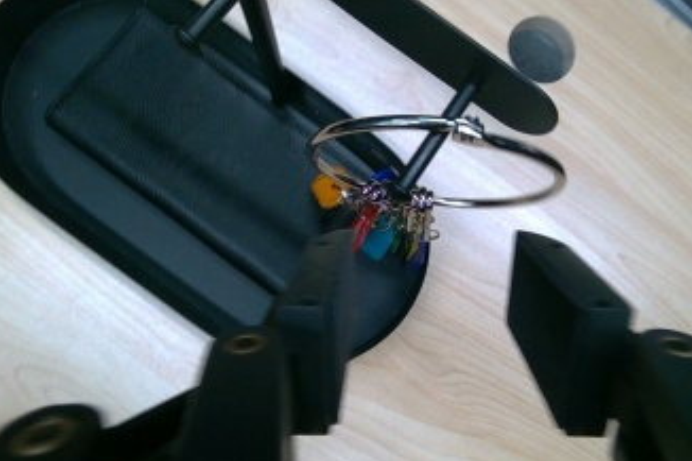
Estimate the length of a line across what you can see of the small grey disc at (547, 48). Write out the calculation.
Actual size ≈ 4.9 cm
Edge pixels: (508, 48), (574, 48)
Size in pixels = 574 - 508 = 66 px
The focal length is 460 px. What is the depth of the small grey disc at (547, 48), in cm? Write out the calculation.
Depth = focal length * actual size / size in pixels = 460 * 4.9 / 66 = 34.2 cm
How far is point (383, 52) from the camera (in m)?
0.315
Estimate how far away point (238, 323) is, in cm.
29.6
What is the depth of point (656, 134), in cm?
33.6
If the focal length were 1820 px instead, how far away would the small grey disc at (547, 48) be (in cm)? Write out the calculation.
Depth = focal length * actual size / size in pixels = 1820 * 4.9 / 66 = 135.1 cm
